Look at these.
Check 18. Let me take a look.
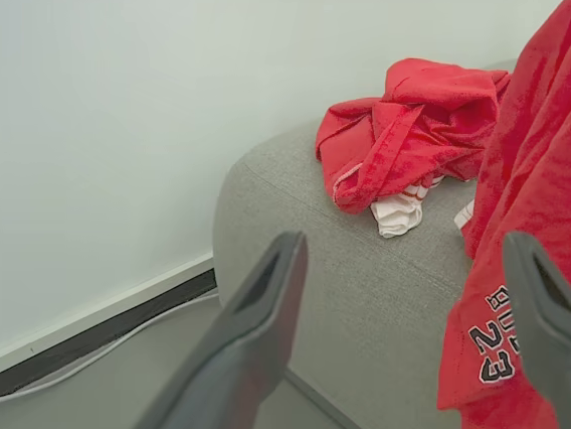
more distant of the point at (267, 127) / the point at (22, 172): the point at (267, 127)
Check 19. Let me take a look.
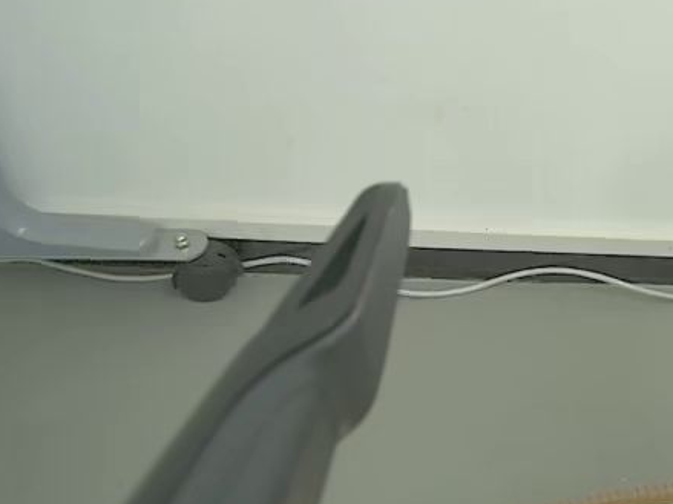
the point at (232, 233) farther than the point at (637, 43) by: 0.156 m
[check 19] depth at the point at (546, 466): 0.594 m
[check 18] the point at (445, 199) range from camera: 0.435 m
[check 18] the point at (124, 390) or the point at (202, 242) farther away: the point at (202, 242)
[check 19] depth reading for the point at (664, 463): 0.586 m
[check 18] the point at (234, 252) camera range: 0.560 m
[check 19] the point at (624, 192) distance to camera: 0.675 m
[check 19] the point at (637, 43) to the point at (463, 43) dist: 0.146 m
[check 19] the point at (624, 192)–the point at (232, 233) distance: 0.368 m
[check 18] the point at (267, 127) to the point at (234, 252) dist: 0.288 m
